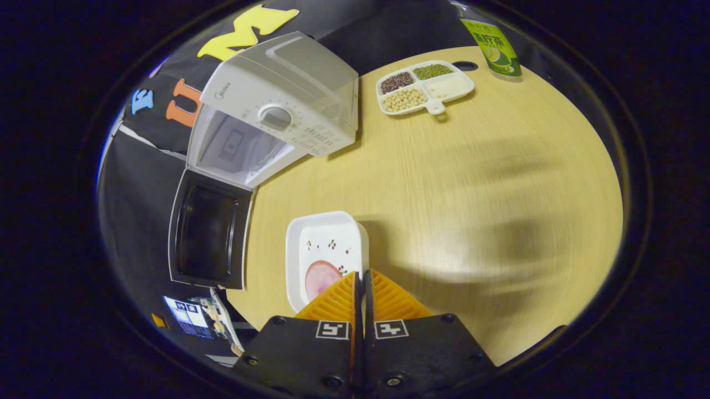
the white plate at (x=328, y=244) depth value (mm):
196
the dark door at (x=208, y=238) depth value (mm):
345
depth at the table at (x=471, y=194) (mm):
150
deeper of the surface at (x=471, y=95) and the surface at (x=341, y=98):
surface at (x=341, y=98)
the surface at (x=237, y=146) observed depth (mm):
409
